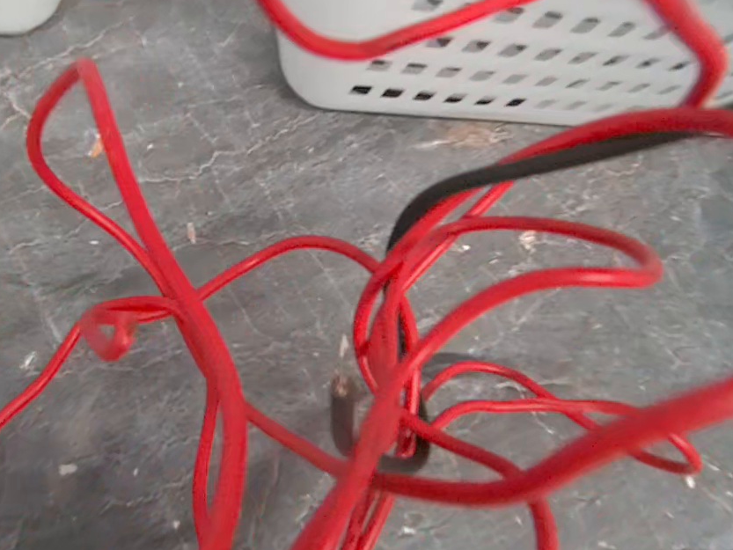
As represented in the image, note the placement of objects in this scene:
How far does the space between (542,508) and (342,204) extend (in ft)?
0.32

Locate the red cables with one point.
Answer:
(176, 283)

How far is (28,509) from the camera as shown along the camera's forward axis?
12.2 centimetres

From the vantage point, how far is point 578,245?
0.715 feet

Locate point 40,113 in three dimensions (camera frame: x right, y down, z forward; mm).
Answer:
(-97, -46, 160)

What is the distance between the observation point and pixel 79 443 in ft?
0.43

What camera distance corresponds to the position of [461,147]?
0.22 meters

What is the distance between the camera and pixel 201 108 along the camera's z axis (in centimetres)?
18.5

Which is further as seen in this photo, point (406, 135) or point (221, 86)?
point (406, 135)

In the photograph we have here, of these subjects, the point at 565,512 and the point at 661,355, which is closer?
the point at 565,512

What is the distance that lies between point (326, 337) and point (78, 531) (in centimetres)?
8.0

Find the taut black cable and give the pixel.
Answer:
[515,165]

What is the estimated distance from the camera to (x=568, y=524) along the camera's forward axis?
6.89 inches

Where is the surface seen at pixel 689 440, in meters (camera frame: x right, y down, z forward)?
(0.090, 0.046, 0.201)

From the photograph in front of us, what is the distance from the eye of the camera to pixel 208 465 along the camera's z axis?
0.14m

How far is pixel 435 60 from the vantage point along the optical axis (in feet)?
0.56

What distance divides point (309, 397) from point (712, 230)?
0.16 m

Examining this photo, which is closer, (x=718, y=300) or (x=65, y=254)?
(x=65, y=254)

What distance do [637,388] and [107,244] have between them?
163mm
